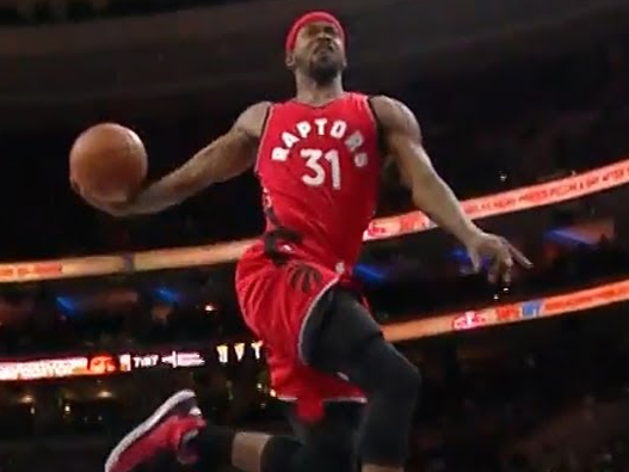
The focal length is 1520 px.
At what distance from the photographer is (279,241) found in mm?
4998

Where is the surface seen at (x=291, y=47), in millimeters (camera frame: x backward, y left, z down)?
(-5283, 78, -651)

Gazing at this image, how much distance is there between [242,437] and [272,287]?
0.67 metres

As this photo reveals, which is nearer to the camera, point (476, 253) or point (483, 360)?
point (476, 253)

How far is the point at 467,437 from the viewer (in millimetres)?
27563

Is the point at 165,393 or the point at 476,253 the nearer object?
the point at 476,253

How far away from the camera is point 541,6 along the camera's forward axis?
92.2 feet

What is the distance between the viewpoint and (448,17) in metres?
28.6

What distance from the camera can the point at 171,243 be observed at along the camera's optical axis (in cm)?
2986

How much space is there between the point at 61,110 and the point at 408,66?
24.1 ft

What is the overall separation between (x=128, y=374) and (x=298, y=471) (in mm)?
26266

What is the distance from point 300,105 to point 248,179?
82.9 ft

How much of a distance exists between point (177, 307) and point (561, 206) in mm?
9075

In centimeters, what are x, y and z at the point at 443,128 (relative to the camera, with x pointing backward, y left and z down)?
(-3003, -254, -211)

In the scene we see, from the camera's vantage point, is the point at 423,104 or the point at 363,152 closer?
the point at 363,152

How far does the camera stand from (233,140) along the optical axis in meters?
5.32

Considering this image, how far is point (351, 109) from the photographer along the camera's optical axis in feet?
16.7

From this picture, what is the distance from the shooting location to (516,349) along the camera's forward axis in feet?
96.1

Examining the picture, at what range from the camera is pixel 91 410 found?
107 feet

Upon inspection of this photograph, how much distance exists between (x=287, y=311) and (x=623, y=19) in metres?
24.3

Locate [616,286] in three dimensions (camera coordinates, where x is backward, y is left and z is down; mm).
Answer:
(-25353, -5031, 836)
